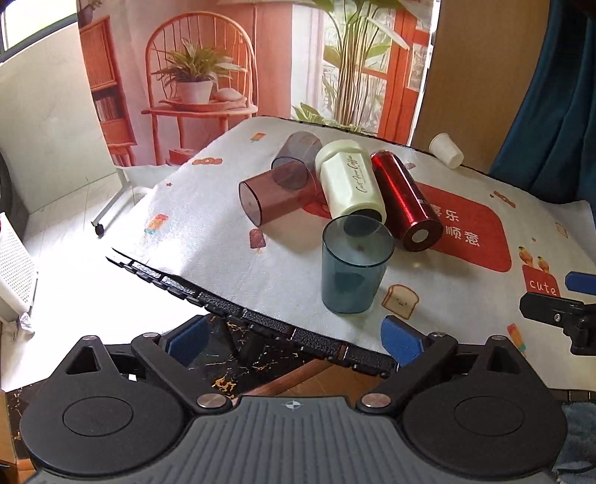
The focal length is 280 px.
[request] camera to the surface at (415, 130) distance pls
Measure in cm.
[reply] 76.8 centimeters
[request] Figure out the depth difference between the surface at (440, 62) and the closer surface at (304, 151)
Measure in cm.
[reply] 14.7 centimeters
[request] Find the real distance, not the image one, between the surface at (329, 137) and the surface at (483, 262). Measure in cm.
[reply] 42.5 centimeters
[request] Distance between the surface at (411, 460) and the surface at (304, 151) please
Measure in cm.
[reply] 43.4 centimeters
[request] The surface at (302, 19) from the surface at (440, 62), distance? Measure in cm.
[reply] 39.3 centimeters
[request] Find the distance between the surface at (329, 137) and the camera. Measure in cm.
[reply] 61.2 centimeters
